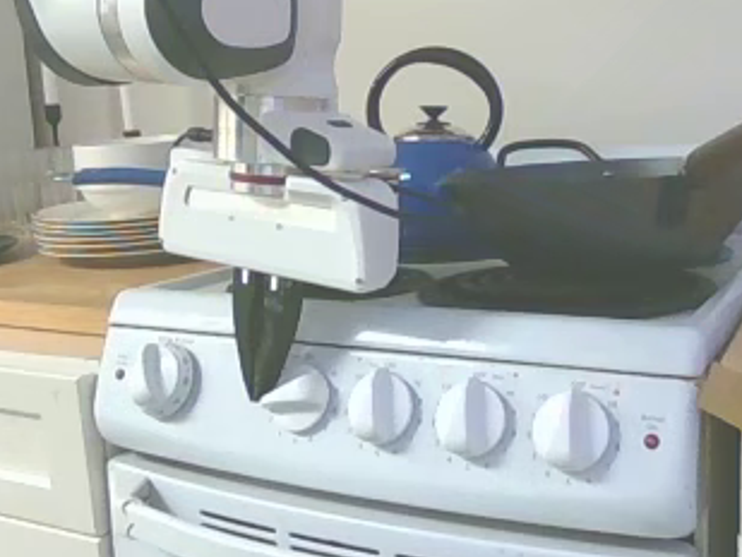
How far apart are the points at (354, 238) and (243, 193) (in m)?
0.106
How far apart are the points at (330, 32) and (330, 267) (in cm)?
15.9
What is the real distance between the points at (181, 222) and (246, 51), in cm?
18.7
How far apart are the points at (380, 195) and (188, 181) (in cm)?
16.1
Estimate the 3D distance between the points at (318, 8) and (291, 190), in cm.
12.3
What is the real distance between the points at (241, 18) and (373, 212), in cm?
14.9
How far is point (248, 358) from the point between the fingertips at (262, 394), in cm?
3.1
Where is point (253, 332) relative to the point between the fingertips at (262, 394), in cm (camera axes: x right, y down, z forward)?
-0.5, -4.8, -1.5
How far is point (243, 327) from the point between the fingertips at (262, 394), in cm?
5.3
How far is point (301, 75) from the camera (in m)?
0.633
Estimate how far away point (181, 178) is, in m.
0.704
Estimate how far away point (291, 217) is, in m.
0.651
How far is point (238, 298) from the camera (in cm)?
69.1
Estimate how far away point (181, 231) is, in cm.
70.9
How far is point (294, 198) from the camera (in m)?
0.649
